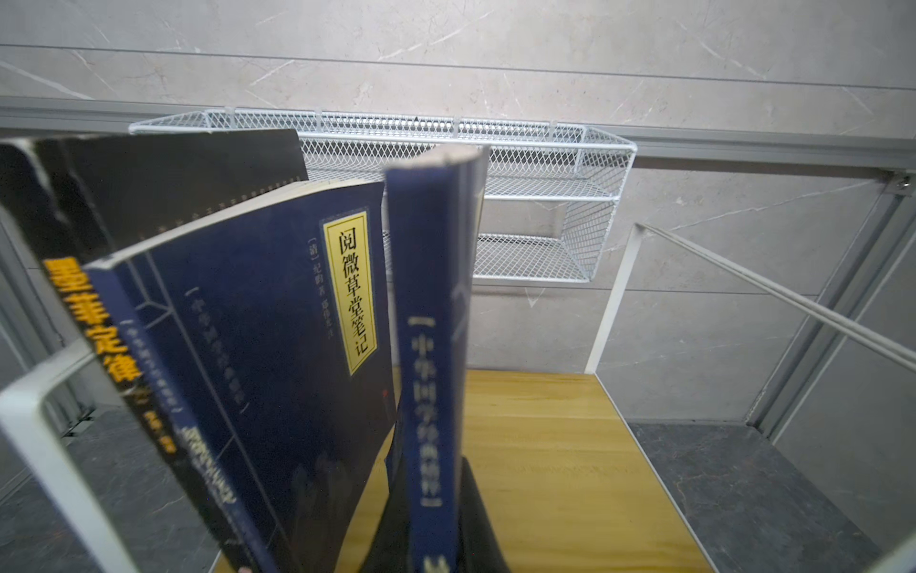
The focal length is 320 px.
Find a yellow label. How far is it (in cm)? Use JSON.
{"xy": [345, 231], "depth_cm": 17.8}
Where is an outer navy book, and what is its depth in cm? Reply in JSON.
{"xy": [246, 303], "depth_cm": 12.7}
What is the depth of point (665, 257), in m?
0.466
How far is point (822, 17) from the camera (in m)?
0.351
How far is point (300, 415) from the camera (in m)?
0.159
